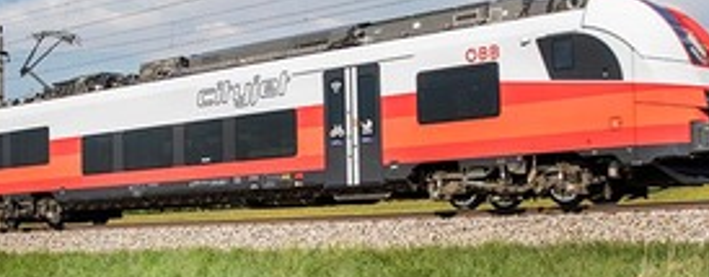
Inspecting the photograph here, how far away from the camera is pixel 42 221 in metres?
32.8

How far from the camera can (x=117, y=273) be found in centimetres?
2256

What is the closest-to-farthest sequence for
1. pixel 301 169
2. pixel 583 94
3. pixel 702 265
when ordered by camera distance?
pixel 702 265, pixel 583 94, pixel 301 169

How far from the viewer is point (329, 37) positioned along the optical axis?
2404 centimetres

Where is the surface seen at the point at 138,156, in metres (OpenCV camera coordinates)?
(-5.34, 0.45, 27.43)

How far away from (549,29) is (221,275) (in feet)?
24.6

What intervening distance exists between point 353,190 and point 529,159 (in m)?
4.21

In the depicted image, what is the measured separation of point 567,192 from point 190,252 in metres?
7.58

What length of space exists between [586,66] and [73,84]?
16382mm

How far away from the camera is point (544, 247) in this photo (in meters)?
18.4

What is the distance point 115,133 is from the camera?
2809 centimetres

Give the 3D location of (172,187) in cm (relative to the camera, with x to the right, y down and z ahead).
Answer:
(-433, 116, 2636)

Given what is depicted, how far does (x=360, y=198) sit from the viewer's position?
22947 millimetres

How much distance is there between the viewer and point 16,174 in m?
31.8

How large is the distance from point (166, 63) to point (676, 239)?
46.8ft

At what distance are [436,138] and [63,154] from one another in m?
12.7

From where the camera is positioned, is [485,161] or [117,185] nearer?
[485,161]

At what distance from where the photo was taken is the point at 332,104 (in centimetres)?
2292

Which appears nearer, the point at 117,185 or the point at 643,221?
the point at 643,221

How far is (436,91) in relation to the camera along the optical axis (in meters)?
21.3

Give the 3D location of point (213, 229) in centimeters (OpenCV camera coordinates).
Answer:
(-303, 194, 2388)

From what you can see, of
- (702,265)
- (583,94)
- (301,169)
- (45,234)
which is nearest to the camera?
(702,265)

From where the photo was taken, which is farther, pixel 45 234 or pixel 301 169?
pixel 45 234
